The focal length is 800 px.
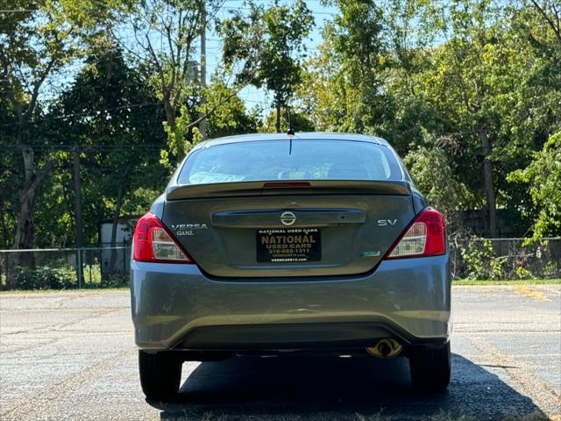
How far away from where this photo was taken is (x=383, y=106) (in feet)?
110

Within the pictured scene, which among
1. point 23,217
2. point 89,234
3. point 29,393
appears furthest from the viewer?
point 89,234

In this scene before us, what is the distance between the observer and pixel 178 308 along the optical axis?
4.47 meters

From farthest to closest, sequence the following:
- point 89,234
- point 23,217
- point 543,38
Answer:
1. point 89,234
2. point 23,217
3. point 543,38

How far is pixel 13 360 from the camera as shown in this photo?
7.48 meters

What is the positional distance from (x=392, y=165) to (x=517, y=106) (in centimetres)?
2600

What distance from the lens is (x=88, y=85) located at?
3872 cm

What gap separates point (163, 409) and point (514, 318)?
6021 mm

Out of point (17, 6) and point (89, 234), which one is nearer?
point (17, 6)

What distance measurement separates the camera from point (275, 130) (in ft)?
144

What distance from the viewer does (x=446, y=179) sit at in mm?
30500

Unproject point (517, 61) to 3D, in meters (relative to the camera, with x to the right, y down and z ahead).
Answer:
(9.23, -5.79, 31.33)

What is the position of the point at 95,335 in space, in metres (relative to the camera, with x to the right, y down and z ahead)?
(-2.14, 1.44, 9.28)

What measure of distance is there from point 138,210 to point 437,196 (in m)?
20.1

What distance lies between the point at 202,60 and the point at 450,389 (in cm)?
2923

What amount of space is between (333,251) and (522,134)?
27737 mm

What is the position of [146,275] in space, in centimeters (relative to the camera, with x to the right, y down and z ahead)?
(-76, 37, 458)

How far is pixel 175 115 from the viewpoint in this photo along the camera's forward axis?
37.8 m

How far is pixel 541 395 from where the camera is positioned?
530 centimetres

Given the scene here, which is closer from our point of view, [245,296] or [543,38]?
[245,296]

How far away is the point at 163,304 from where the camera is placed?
4.51 meters

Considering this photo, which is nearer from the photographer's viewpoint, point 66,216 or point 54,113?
point 54,113

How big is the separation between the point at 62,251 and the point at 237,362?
746 inches
